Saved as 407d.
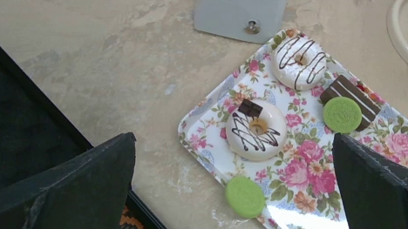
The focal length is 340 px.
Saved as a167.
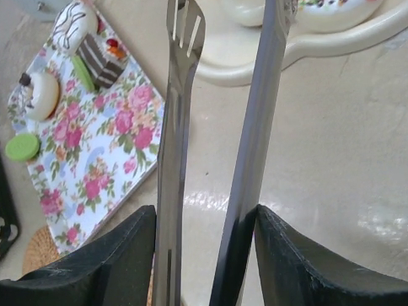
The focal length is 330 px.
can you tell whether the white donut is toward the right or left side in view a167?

left

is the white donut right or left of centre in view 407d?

right

